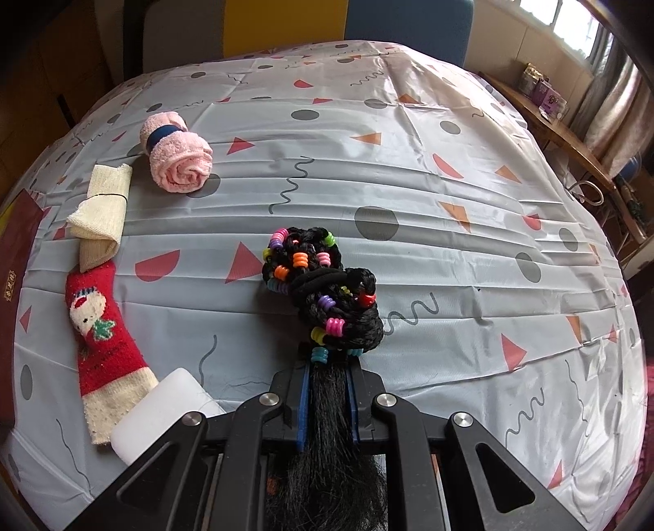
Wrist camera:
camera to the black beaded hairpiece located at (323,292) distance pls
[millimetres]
107 millimetres, roughly.

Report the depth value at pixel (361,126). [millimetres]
222 millimetres, roughly.

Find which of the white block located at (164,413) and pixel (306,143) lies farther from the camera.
Pixel (306,143) is more distant.

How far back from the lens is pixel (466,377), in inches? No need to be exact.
5 inches or so.

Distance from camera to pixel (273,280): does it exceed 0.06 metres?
Yes

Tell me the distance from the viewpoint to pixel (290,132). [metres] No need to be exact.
Around 0.21 metres.

